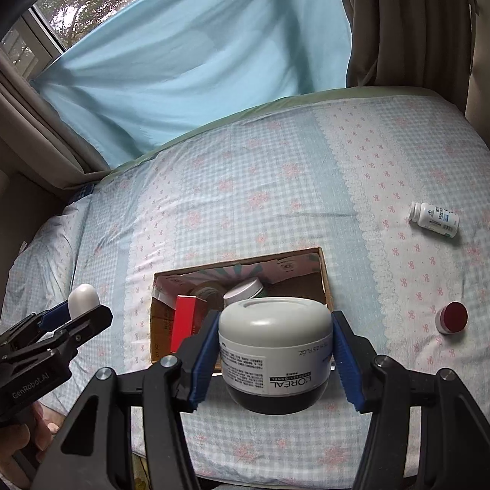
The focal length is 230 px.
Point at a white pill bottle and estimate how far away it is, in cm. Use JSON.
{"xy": [434, 219], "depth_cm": 35.3}
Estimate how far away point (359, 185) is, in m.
0.46
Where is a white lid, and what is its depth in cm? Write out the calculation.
Pixel: (244, 290)
Opposite edges: (223, 300), (262, 284)
Size in pixels = √((262 − 223)² + (300 − 284)²) = 42 px
Physical size ≈ 6.9 cm
Depth = focal length × physical size / size in pixels = 230 × 6.9 / 42 = 37.8 cm
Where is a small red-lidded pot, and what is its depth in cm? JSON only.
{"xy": [452, 317], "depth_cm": 29.1}
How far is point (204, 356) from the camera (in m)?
0.08
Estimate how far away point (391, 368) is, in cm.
6.9
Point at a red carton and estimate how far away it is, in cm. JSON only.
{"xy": [184, 320], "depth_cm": 36.7}
